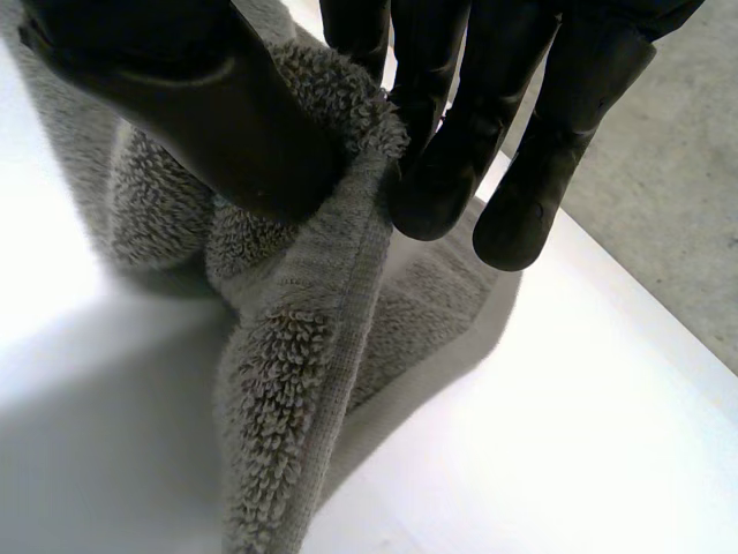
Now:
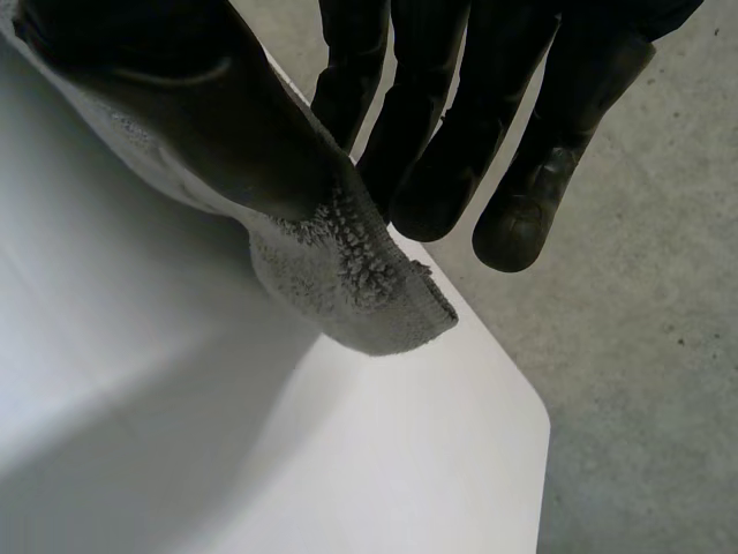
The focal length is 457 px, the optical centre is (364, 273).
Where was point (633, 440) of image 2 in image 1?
out of view
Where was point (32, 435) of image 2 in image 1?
out of view
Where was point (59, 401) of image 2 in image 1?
[335, 530]
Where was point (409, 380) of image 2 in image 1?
[673, 424]
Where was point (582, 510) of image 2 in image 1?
out of view
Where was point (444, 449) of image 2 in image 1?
out of view
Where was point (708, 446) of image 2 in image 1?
out of view
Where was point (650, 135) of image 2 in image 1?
out of view
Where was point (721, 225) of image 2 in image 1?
out of view
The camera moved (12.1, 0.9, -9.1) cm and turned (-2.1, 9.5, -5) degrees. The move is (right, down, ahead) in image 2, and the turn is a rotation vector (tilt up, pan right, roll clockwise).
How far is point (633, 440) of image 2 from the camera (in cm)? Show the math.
Same point in image 1: out of view, so can't triangulate
Estimated depth ~ 66.7 cm
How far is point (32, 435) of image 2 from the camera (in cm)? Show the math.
Same point in image 1: out of view, so can't triangulate
Estimated depth ~ 22.2 cm
